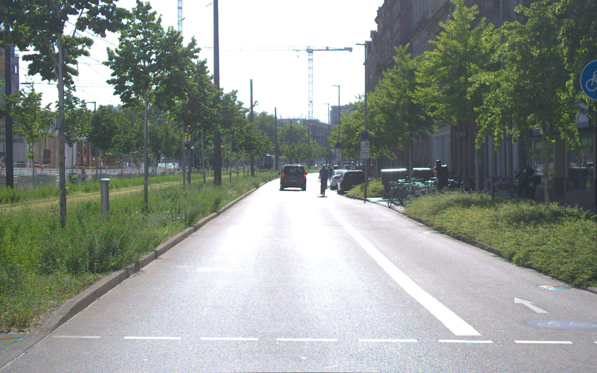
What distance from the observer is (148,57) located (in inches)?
1036

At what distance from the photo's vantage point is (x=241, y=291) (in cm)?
1342

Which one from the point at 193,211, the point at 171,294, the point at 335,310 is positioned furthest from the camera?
the point at 193,211

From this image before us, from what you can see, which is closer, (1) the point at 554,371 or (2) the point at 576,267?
(1) the point at 554,371

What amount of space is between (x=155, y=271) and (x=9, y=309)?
5416 millimetres

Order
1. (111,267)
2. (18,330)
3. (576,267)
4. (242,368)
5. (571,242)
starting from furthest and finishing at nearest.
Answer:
(571,242), (576,267), (111,267), (18,330), (242,368)

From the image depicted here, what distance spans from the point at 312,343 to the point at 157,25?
1818 cm

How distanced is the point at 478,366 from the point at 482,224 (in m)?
16.2

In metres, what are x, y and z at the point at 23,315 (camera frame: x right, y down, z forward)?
(-2.63, 1.27, 10.27)

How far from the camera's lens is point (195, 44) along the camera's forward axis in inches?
1020

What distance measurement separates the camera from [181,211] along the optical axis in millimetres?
25990

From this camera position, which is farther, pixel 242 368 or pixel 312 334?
pixel 312 334

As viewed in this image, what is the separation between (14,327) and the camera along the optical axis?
9.92 m

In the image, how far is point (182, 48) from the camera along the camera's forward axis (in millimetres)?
26305

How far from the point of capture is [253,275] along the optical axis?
15.5m

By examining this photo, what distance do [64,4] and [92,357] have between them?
9798mm

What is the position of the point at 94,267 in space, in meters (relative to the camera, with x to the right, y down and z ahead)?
(-2.60, 1.07, 13.66)

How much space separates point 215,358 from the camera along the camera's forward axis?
862 centimetres

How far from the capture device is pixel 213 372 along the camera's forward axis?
8.08 metres

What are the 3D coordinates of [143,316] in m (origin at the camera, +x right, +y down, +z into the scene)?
(-1.58, 1.37, 11.01)

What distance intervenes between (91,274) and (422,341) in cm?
493

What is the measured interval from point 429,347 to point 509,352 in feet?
2.29

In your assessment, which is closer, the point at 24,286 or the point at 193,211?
the point at 24,286
